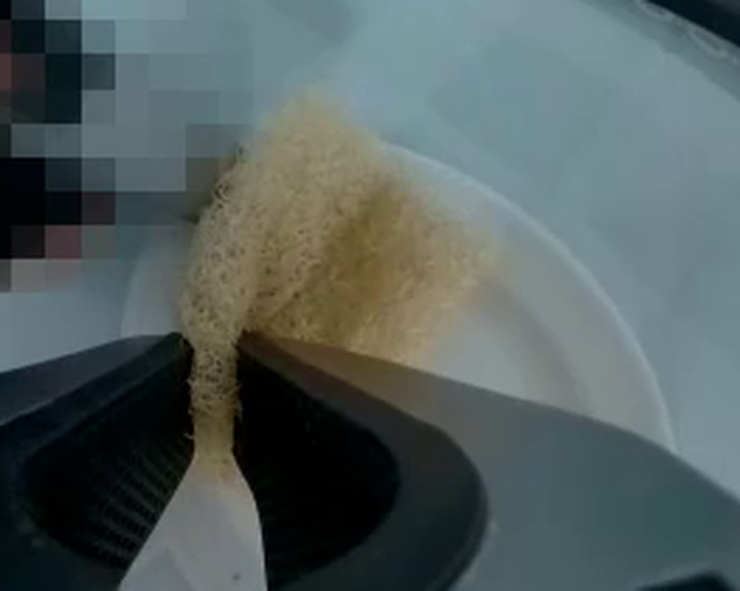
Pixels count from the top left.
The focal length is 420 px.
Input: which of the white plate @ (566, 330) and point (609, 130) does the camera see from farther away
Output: point (609, 130)
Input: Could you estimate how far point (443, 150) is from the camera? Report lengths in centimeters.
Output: 14.4 cm
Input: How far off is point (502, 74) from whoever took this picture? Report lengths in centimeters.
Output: 14.9 cm
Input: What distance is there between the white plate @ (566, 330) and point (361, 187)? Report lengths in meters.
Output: 0.067 m
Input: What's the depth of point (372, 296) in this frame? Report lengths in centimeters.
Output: 13.2 cm
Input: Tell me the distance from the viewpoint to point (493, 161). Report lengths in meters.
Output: 0.143 m
